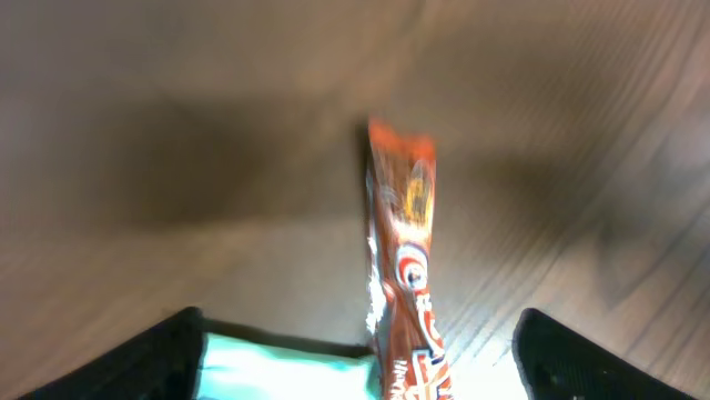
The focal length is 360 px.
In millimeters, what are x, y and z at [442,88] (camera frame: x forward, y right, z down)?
(284, 67, -88)

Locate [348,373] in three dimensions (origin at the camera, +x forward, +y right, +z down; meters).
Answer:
(0.240, -0.006, 0.116)

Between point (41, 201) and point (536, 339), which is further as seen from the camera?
point (41, 201)

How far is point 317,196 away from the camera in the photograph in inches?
10.24

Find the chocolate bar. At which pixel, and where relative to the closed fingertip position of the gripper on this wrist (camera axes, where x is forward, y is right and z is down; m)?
[405, 267], offset (0.157, 0.034, 0.013)

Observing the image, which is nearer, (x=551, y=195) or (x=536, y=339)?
(x=536, y=339)

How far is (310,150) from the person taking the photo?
0.265 meters

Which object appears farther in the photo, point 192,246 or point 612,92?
point 612,92

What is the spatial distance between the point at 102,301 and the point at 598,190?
0.368 m

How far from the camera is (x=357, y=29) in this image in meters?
0.286

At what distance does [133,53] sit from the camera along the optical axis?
0.865 feet

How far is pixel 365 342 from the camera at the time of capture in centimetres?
24.6

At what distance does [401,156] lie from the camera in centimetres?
26.8

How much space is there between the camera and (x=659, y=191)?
28.7cm

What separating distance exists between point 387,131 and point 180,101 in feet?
0.505

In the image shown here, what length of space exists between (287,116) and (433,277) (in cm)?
15.8

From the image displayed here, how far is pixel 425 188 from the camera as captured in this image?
0.266 meters

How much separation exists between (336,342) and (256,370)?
54mm
